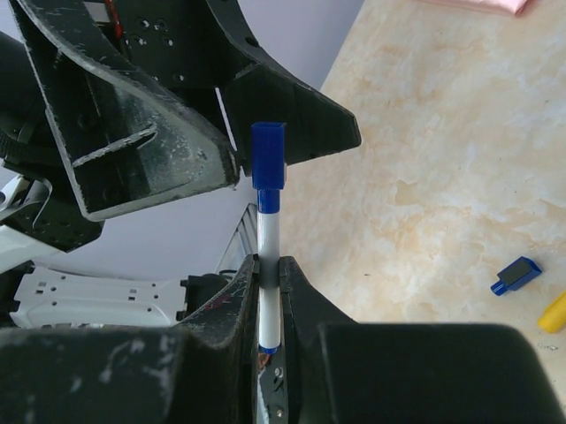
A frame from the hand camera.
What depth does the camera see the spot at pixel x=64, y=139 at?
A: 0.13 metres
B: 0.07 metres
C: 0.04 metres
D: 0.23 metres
A
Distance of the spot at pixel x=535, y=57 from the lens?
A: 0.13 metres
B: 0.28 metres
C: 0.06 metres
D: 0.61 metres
B
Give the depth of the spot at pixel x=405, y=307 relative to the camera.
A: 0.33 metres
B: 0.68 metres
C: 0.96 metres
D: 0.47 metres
A
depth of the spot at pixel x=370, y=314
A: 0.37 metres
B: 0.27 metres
A
